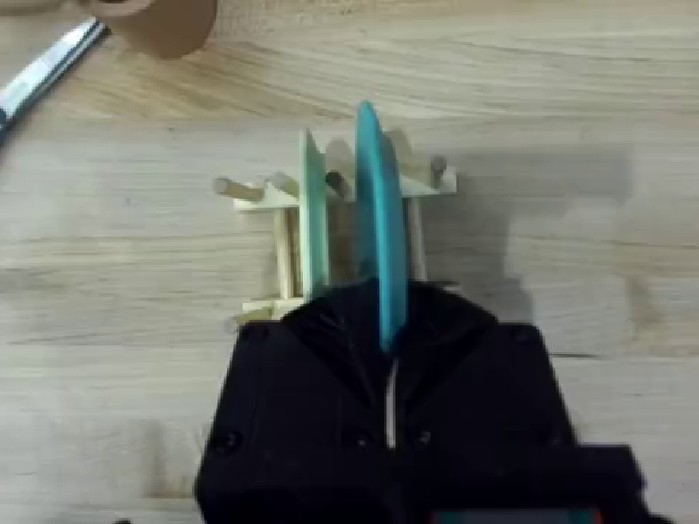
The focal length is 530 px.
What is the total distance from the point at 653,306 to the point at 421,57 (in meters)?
0.196

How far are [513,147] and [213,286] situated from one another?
0.194 meters

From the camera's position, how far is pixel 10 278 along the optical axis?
0.339 m

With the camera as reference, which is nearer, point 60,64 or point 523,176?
point 523,176

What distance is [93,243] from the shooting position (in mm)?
333

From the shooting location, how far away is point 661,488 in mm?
294

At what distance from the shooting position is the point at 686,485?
29.3 cm

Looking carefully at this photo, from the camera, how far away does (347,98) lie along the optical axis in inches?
12.34

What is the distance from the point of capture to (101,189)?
1.089 feet

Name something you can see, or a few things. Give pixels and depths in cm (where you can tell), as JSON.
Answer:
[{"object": "dish rack", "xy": [284, 248], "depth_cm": 31.0}, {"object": "teal plate", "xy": [376, 219]}]

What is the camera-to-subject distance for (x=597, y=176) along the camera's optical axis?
296 mm

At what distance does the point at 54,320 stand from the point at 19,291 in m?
0.028

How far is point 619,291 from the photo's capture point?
0.296 metres

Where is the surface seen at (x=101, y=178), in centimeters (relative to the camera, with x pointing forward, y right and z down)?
(33.2, -14.9, -5.1)

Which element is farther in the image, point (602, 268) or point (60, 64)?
point (60, 64)

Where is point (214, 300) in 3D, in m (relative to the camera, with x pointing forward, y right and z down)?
(0.324, -0.080, 0.023)

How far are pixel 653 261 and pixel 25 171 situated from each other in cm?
37.7
